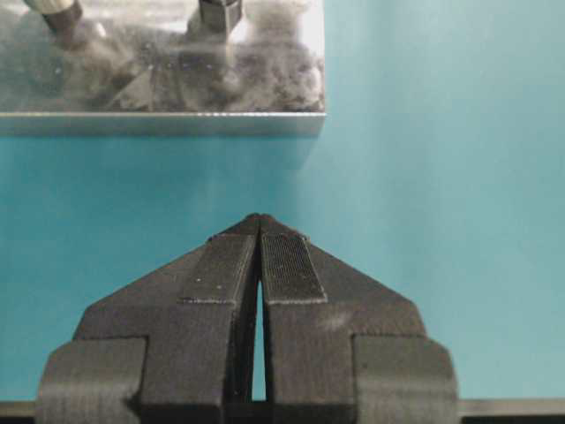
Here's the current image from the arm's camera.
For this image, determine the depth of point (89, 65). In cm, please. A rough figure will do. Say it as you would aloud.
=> Twenty-four centimetres.
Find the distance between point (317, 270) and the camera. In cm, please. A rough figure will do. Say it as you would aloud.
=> Ten centimetres.
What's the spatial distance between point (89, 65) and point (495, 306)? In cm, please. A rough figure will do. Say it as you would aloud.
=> Twenty centimetres.
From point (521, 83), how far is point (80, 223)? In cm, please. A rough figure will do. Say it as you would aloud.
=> Twenty-one centimetres.
